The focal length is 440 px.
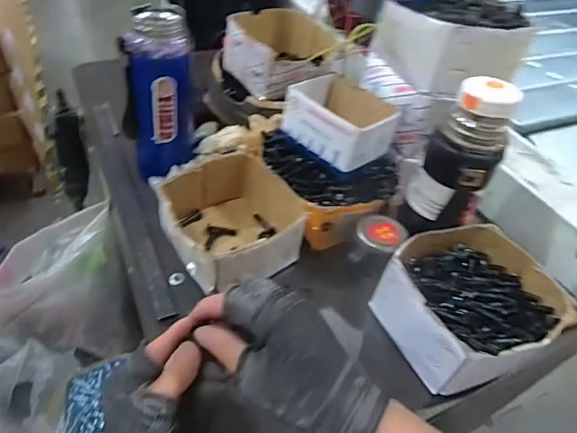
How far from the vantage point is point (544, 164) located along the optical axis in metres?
0.653

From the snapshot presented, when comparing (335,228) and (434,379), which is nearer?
(434,379)

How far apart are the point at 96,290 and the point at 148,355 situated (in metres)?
0.420

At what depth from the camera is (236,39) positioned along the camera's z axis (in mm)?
685

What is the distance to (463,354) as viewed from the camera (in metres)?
0.394

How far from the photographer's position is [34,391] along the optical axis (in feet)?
2.849

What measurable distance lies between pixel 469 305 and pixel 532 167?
29.2cm

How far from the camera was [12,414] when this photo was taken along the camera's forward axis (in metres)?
0.854

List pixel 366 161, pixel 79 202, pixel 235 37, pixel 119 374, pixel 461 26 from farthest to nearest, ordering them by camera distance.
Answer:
pixel 79 202 > pixel 235 37 > pixel 366 161 > pixel 461 26 > pixel 119 374

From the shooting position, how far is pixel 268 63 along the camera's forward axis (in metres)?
0.659

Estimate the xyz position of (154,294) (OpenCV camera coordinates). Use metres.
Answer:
(-0.145, 0.084, 0.464)

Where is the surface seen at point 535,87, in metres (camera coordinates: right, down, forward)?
(0.460, -0.242, 0.855)

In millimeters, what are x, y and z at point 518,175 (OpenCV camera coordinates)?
(316, -56, 630)

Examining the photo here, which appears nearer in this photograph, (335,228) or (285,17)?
(335,228)

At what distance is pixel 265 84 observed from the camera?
0.678m

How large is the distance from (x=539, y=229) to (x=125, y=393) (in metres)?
0.550

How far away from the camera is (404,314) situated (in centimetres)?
45.1

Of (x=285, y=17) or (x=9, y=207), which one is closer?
(x=285, y=17)

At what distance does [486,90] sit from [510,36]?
5.41 inches

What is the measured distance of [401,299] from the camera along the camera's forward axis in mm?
451

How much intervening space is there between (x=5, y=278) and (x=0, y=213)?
0.686m

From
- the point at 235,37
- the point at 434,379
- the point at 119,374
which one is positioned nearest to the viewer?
the point at 119,374

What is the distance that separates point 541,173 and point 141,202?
0.553 metres
